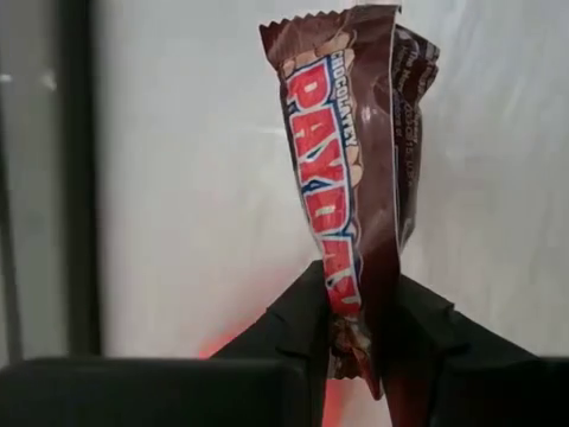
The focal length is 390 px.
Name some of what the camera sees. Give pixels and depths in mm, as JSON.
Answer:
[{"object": "brown PayDay bar", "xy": [351, 178], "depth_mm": 72}]

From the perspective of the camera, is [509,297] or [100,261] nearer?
[509,297]

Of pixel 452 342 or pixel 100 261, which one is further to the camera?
pixel 100 261

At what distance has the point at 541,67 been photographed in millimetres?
182

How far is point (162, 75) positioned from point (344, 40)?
0.200 m

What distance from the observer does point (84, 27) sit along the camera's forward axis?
0.250 metres

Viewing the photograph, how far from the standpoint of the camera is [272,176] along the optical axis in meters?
0.238

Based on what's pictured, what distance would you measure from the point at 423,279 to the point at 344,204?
0.171m

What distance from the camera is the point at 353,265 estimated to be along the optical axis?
0.247 feet

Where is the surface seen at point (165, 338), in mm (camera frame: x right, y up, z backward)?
(-88, -93, -291)

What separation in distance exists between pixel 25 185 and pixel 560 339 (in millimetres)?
363

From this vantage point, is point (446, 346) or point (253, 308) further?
point (253, 308)

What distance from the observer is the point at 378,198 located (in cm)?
7.1

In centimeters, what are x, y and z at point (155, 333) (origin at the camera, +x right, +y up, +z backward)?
(-9.5, -9.0, -29.3)

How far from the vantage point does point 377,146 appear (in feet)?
0.229

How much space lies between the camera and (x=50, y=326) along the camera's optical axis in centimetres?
30.4

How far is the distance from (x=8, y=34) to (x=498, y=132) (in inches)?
12.16

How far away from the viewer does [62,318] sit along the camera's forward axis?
0.978 feet
